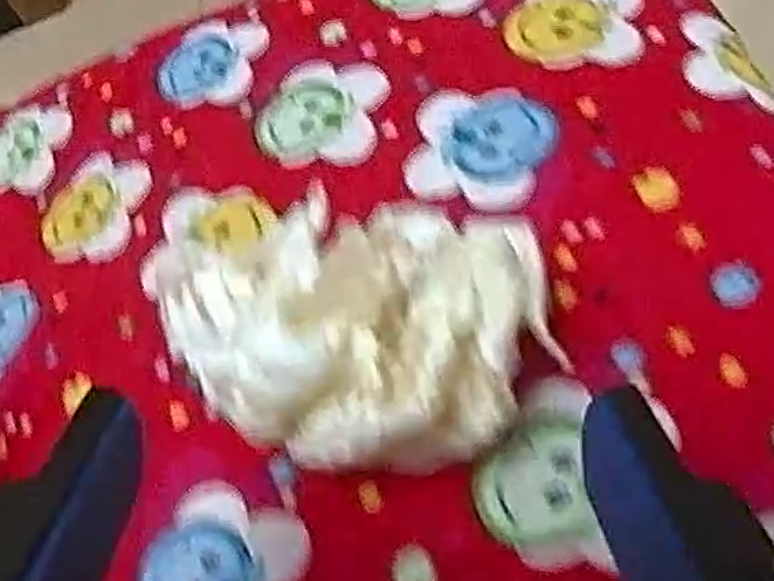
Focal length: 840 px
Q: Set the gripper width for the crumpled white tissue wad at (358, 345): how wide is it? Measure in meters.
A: 0.04
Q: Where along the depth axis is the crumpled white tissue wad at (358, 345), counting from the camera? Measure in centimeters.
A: 13
